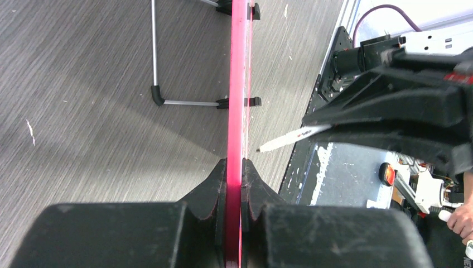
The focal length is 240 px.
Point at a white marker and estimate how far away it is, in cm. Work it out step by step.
Location: (304, 132)
Edges: (257, 151), (322, 125)
Size in pixels = √((322 - 257)² + (151 - 125)²) = 70 px
True size ≈ 6.9 cm
Depth = focal length · true size / size in pixels = 240 · 6.9 / 70 = 23.7 cm
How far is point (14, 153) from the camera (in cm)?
22.3
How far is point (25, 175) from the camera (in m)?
0.229
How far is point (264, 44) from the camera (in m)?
0.430
